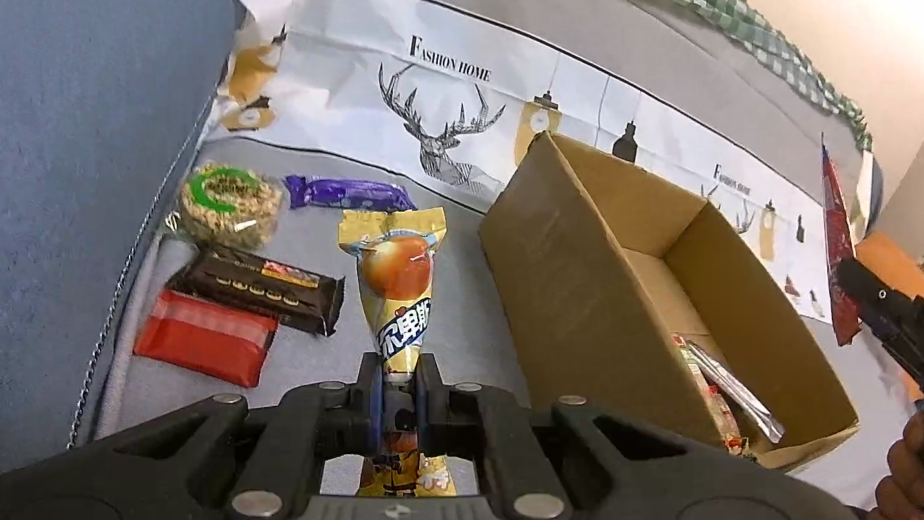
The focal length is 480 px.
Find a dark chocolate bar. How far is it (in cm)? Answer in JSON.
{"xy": [237, 279], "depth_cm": 31.1}
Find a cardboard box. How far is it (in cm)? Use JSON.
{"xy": [606, 261], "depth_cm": 30.9}
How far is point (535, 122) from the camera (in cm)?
66.0
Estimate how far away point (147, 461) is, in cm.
6.4
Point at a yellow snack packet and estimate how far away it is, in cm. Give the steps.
Position in the image: (394, 246)
Endpoints: (391, 212), (396, 384)
Span in pixels = sqrt((396 - 391)^2 + (384 - 212)^2) = 172 px
True span ≈ 5.1 cm
Distance = focal length * true span / span in pixels = 480 * 5.1 / 172 = 14.2 cm
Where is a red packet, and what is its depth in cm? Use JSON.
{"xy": [187, 331], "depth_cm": 27.5}
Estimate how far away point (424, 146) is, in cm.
60.2
